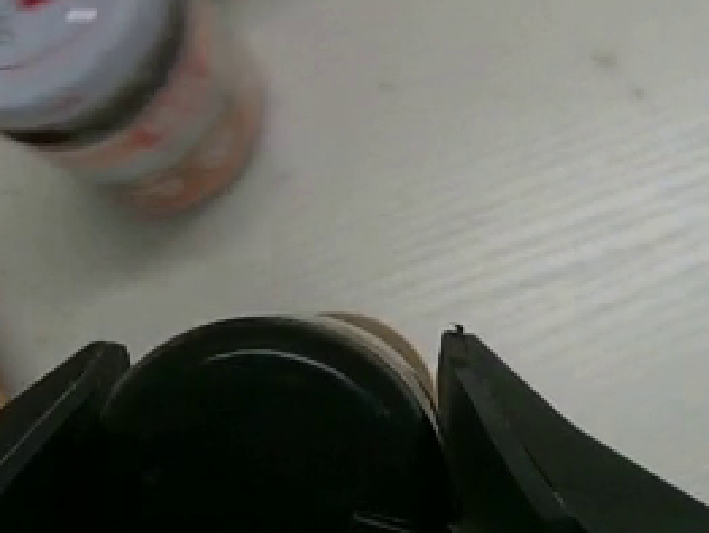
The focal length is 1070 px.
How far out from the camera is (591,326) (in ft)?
0.919

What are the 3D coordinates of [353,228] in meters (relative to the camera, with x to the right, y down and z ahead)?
(-0.001, -0.011, 0.297)

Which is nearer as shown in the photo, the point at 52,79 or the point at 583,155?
the point at 52,79

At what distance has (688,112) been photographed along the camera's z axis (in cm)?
28.6

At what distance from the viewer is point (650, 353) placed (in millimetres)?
276

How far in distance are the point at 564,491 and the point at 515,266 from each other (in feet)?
0.651

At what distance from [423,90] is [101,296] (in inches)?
4.30

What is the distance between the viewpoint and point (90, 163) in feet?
0.833

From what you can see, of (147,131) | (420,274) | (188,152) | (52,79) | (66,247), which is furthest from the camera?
(66,247)

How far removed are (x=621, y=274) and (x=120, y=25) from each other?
14.4 centimetres

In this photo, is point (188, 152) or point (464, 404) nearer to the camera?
point (464, 404)

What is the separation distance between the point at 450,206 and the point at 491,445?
0.630ft

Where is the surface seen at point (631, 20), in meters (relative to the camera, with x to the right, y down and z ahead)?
(0.076, -0.068, 0.293)

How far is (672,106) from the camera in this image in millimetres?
287

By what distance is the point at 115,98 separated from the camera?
0.745 feet

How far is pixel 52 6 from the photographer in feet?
0.715

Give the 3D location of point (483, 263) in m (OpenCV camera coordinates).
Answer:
(0.034, -0.001, 0.288)

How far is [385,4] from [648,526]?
9.62 inches

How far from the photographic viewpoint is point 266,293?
297mm

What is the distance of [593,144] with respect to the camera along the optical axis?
0.289 metres

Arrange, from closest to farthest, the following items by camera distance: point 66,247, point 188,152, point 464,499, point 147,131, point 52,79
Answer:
1. point 464,499
2. point 52,79
3. point 147,131
4. point 188,152
5. point 66,247

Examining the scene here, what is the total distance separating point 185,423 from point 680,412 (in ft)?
0.619

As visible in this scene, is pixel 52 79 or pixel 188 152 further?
pixel 188 152
